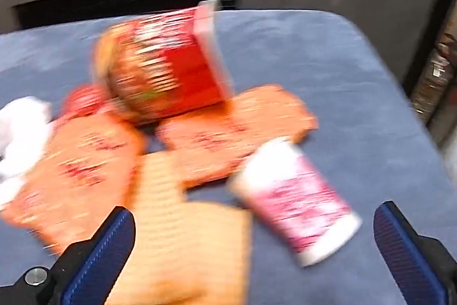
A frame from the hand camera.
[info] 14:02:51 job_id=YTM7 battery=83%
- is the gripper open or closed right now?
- it's open
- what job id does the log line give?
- YTM7
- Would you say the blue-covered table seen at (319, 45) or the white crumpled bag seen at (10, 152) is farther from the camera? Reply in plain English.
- Depth comparison of the blue-covered table seen at (319, 45) and the white crumpled bag seen at (10, 152): the farther is the blue-covered table.
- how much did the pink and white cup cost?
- i can't tell its price from a photo.
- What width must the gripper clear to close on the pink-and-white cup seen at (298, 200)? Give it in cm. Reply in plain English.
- From the image, the width of the pink-and-white cup seen at (298, 200) is estimated at 5.0 centimetres.
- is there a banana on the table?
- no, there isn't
